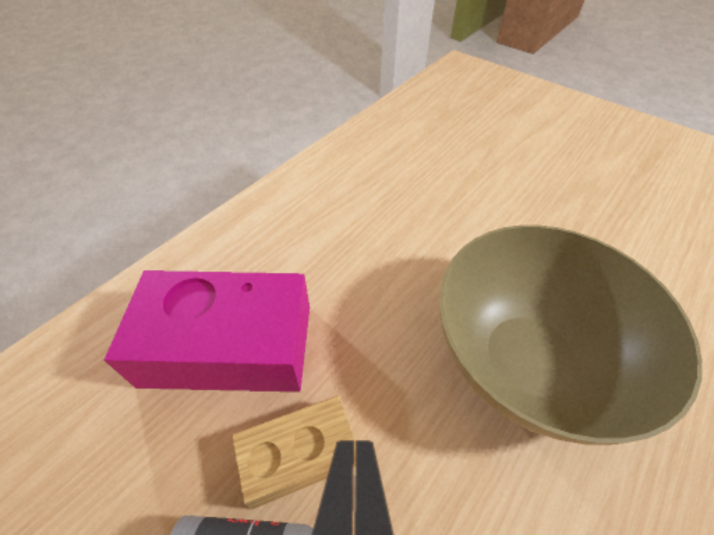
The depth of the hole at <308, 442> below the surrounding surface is 7 mm.
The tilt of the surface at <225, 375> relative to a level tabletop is 90°.
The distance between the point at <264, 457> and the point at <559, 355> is 273 mm.
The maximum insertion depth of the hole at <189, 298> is 6 mm.
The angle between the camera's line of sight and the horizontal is 52°.
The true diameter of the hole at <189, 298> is 44 mm.
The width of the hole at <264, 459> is 24 mm.
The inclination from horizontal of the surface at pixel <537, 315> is 15°.
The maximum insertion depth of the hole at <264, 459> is 6 mm.
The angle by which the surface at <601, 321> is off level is 49°.
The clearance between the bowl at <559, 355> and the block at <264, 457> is 94 mm.
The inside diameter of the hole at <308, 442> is 24 mm.
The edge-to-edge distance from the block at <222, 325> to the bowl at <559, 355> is 116 mm.
